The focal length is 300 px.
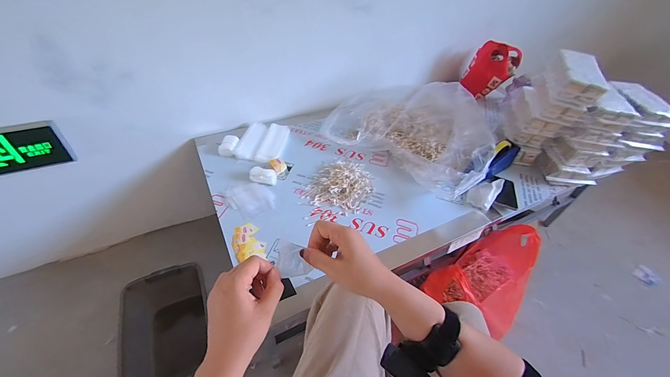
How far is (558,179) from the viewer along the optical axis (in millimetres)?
1060

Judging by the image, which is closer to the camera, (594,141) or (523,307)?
(594,141)

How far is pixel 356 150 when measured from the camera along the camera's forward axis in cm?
109.8

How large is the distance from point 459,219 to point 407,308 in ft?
2.395

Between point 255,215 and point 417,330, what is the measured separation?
2.126 feet

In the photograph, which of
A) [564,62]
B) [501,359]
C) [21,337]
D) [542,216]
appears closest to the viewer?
[501,359]

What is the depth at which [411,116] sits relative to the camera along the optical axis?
1.113m

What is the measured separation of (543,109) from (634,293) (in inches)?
37.83

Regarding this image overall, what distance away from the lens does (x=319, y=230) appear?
394 millimetres

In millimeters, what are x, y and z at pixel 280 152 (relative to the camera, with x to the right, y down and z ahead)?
(-198, -129, 1068)

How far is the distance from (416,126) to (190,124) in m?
0.907

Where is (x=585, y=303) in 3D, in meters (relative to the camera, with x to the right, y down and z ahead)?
(1.028, 0.471, 1.213)

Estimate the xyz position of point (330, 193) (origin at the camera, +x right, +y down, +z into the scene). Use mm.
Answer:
(-15, 15, 953)

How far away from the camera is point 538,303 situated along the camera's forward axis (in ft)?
3.985

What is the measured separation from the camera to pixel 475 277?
42.95 inches

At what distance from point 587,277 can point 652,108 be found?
75.4 centimetres

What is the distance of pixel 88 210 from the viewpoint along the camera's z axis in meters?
1.243

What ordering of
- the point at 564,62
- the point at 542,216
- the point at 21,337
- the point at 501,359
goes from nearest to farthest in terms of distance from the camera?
the point at 501,359, the point at 564,62, the point at 21,337, the point at 542,216

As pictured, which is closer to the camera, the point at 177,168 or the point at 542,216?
the point at 177,168

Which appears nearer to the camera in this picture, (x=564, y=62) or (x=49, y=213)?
(x=564, y=62)

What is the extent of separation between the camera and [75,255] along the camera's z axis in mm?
1213

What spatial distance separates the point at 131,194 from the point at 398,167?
1112 millimetres

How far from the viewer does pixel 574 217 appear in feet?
4.639
